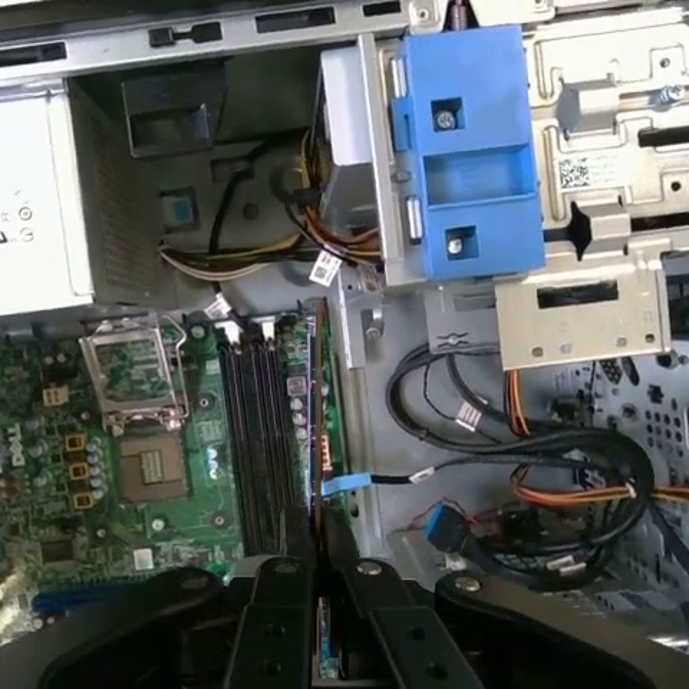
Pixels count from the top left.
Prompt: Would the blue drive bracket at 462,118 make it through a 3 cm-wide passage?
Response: No.

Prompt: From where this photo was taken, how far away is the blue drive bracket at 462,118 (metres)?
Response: I'd say 0.191 m.

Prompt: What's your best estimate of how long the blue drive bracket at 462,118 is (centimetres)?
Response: 8.2 cm or so.

